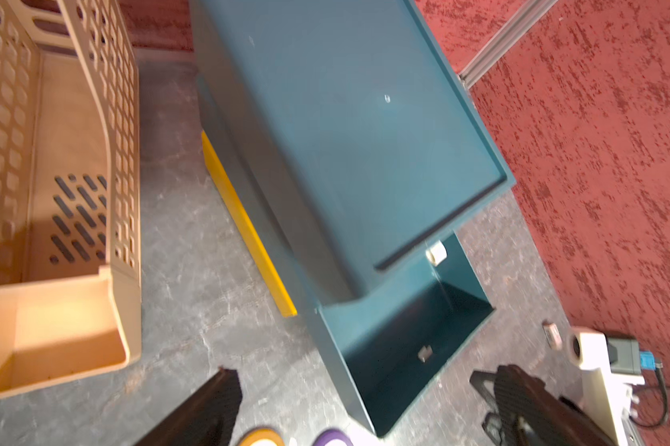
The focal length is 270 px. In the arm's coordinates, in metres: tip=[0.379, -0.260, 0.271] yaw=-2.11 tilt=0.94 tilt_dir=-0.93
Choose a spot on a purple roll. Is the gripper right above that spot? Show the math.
Purple roll: pixel (332, 440)
Going straight down, the gripper lands at: (263, 352)
Error right in the picture ≈ 0.086 m
Error up in the picture ≈ -0.089 m
Picture right, in the arm's axes = (cos(yaw), sin(yaw)) = (cos(-2.11), sin(-2.11)) = (-0.513, -0.858)
Picture up, in the arm's axes = (-sin(yaw), cos(yaw)) = (0.858, -0.513)
Move = error right × picture right + error up × picture up = 0.086 × (-0.513, -0.858) + (-0.089) × (0.858, -0.513) = (-0.120, -0.028) m
Target = tip + move = (0.379, -0.260) + (-0.120, -0.028) = (0.259, -0.288) m
Distance to move = √((-0.120)² + (-0.028)²) = 0.123 m
Lined up (within 0.02 m)? 0.123 ≥ 0.02, so no
